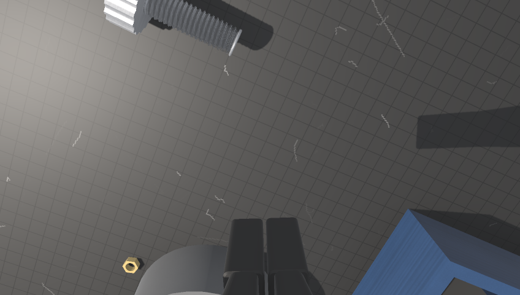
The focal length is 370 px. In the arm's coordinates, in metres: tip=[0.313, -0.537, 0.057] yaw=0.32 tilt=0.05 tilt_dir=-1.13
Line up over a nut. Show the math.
Nut: at (130, 268)
Spot straight below the gripper: (260, 132)
Error right in the image ≈ -0.097 m
Error up in the image ≈ -0.099 m
Image right, in the arm's axes = (cos(yaw), sin(yaw)) = (cos(0.32), sin(0.32)) = (0.949, 0.315)
Image up, in the arm's axes = (-sin(yaw), cos(yaw)) = (-0.315, 0.949)
Move = error right × image right + error up × image up = -0.097 × (0.949, 0.315) + (-0.099) × (-0.315, 0.949) = (-0.061, -0.125) m
Goal = tip + move = (0.313, -0.537) + (-0.061, -0.125) = (0.252, -0.662) m
Length of the move = √((-0.061)² + (-0.125)²) = 0.139 m
Lined up to begin with (within 0.02 m)? 0.139 ≥ 0.02, so no
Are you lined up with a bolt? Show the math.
Bolt: at (175, 17)
Spot straight below the gripper: (260, 132)
Error right in the image ≈ -0.042 m
Error up in the image ≈ 0.071 m
Image right, in the arm's axes = (cos(yaw), sin(yaw)) = (cos(0.32), sin(0.32)) = (0.949, 0.315)
Image up, in the arm's axes = (-sin(yaw), cos(yaw)) = (-0.315, 0.949)
Move = error right × image right + error up × image up = -0.042 × (0.949, 0.315) + 0.071 × (-0.315, 0.949) = (-0.062, 0.054) m
Goal = tip + move = (0.313, -0.537) + (-0.062, 0.054) = (0.251, -0.483) m
Length of the move = √((-0.062)² + 0.054²) = 0.082 m
Lined up (within 0.02 m)? 0.082 ≥ 0.02, so no
